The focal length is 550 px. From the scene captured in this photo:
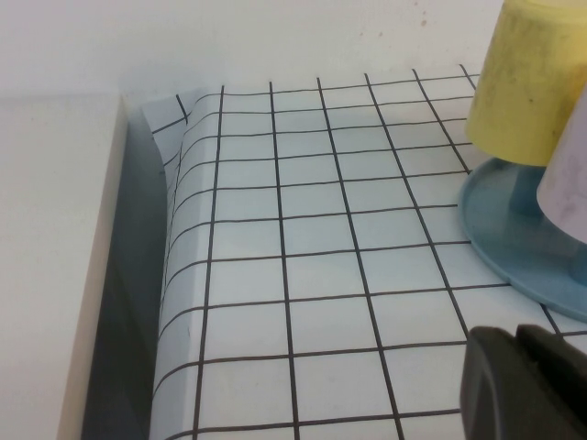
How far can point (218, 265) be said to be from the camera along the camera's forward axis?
371mm

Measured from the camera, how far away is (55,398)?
0.967 feet

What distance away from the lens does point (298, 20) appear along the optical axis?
0.54 m

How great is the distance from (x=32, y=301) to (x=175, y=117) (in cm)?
27.7

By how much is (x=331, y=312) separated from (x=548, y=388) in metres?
0.25

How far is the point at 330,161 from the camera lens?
0.46 meters

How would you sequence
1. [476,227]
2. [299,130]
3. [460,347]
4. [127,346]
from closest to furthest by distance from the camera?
[460,347], [476,227], [299,130], [127,346]

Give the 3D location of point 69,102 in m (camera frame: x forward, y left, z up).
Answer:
(0.553, 0.218, 0.124)

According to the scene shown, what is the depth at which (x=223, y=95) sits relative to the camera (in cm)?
56.0

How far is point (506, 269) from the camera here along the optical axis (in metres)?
0.35

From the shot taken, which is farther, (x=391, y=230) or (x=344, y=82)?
(x=344, y=82)

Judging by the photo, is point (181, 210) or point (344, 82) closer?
point (181, 210)

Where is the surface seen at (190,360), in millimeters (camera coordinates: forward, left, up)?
(313, 56, -75)

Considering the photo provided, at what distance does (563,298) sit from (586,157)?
9.9 cm

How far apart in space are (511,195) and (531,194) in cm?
2.0

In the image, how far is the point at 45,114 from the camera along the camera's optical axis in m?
0.54

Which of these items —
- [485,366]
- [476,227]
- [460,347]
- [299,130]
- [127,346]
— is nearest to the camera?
[485,366]

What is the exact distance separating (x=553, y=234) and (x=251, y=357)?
220 millimetres

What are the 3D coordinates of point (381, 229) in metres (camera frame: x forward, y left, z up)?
(0.393, -0.065, -0.002)

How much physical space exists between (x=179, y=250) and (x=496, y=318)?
8.42 inches

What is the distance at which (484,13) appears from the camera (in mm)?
558

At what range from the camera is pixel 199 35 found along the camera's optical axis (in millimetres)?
534

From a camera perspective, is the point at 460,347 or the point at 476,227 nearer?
the point at 460,347
